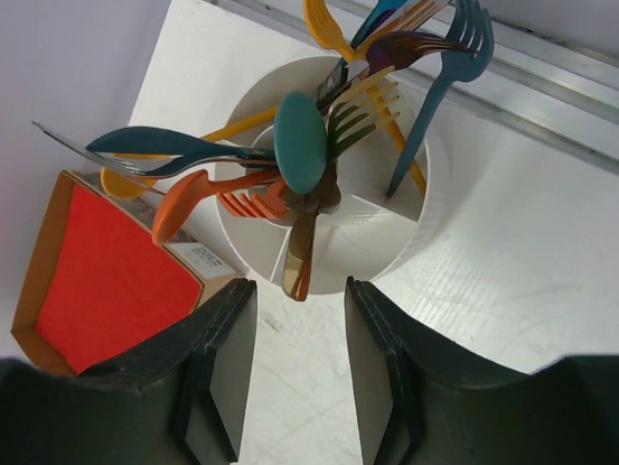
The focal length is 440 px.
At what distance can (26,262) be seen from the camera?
0.478 meters

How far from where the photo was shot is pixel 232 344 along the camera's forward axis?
0.338 ft

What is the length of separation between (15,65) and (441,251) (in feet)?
1.261

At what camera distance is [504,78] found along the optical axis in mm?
319

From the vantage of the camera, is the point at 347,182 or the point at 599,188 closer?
the point at 347,182

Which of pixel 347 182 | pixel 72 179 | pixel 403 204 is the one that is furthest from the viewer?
pixel 72 179

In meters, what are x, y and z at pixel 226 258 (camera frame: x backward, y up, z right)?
(-0.420, -0.024, -0.079)

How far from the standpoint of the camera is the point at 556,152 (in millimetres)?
294

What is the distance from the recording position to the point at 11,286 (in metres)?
0.479

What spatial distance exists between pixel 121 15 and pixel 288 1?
16.7 cm

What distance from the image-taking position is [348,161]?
0.252 m

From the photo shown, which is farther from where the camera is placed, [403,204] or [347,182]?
[403,204]

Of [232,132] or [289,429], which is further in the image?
[289,429]

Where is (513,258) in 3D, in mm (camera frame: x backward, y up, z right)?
(-310, -18, 142)

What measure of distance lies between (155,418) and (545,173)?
31.0 centimetres

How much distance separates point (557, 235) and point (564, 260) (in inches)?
0.67

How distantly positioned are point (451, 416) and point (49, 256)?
20.21 inches

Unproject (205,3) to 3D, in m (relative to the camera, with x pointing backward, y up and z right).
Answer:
(-0.418, 0.220, -0.100)

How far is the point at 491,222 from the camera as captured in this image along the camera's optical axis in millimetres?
314

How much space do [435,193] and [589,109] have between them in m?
0.133

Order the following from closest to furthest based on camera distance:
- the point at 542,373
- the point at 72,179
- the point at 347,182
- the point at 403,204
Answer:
the point at 542,373, the point at 347,182, the point at 403,204, the point at 72,179

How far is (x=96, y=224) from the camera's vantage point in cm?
44.5

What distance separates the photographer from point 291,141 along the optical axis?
0.167 metres
